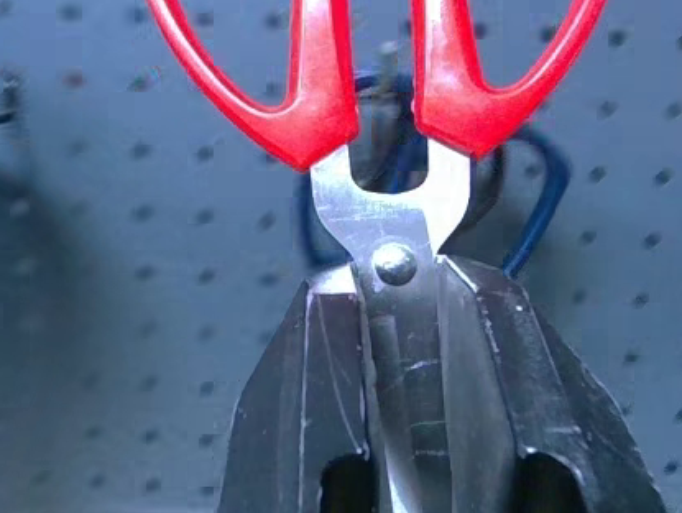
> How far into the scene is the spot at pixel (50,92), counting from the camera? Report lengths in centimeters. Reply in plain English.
Relative to the camera, the spot at pixel (50,92) sits at a depth of 23.0 centimeters.
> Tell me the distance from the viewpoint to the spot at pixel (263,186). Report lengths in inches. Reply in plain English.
The spot at pixel (263,186) appears at a camera distance of 9.4 inches.
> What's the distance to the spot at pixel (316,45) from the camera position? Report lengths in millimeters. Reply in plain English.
The camera is separated from the spot at pixel (316,45) by 97 millimeters.
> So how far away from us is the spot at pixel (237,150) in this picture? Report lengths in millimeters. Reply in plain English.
The spot at pixel (237,150) has a depth from the camera of 234 millimeters.
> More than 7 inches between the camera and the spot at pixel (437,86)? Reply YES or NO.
NO
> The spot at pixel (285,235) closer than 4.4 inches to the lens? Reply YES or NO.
NO
